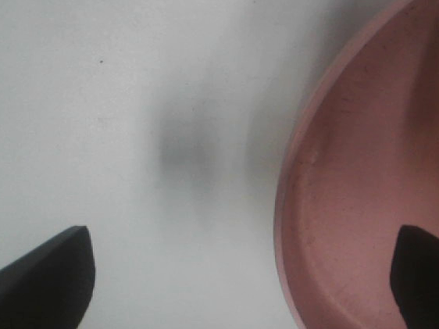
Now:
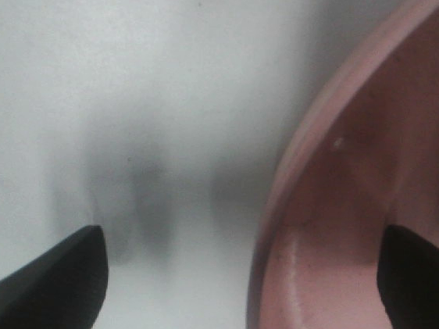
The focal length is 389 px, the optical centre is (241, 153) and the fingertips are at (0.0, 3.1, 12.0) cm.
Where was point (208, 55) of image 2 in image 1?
[256, 37]
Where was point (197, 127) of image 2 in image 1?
[243, 88]
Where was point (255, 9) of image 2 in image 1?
[291, 6]
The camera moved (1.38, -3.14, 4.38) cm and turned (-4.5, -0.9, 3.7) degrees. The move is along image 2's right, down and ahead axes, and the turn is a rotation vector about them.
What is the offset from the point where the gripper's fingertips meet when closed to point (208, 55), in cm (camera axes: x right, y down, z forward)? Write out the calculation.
Same point in image 1: (256, 37)
Lens distortion: small
Corrected for the turn = (256, 37) rotated by (4.5, 0.9, -3.7) degrees = (254, 2)
Parallax in y = 2 - 55 = -53 px
Pixels from centre = 2 - 153 = -151 px
Depth = (focal length * move down - pixels from centre * move ahead) / parallax = (389 * (-3.14) - (-151) * 4.38) / (-53) = (-1221.46 - (-661.38)) / (-53) = -560.08 / (-53) = 10.6 cm
Right of the camera = (x - centre x) * depth / focal length = (208 - 241) * 10.6 / 389 = -0.9 cm
Down from the camera = (y - centre y) * depth / focal length = (55 - 153) * 10.6 / 389 = -2.7 cm
Offset = (right, down, depth) - fingertips = (-0.9, -2.7, 10.6) - (0.0, 3.1, 12.0) = (-0.9, -5.8, -1.4) cm
Between the fingers? no
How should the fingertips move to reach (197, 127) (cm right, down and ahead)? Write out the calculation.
Same point in image 1: (243, 88)
Lens distortion: small
Corrected for the turn = (243, 88) rotated by (4.5, 0.9, -3.7) degrees = (244, 56)
Parallax in y = 56 - 127 = -71 px
Pixels from centre = 56 - 153 = -97 px
Depth = (focal length * move down - pixels from centre * move ahead) / parallax = (389 * (-3.14) - (-97) * 4.38) / (-71) = (-1221.46 - (-424.86)) / (-71) = -796.6 / (-71) = 11.2 cm
Right of the camera = (x - centre x) * depth / focal length = (197 - 241) * 11.2 / 389 = -1.3 cm
Down from the camera = (y - centre y) * depth / focal length = (127 - 153) * 11.2 / 389 = -0.7 cm
Offset = (right, down, depth) - fingertips = (-1.3, -0.7, 11.2) - (0.0, 3.1, 12.0) = (-1.3, -3.8, -0.8) cm
Between the fingers? no
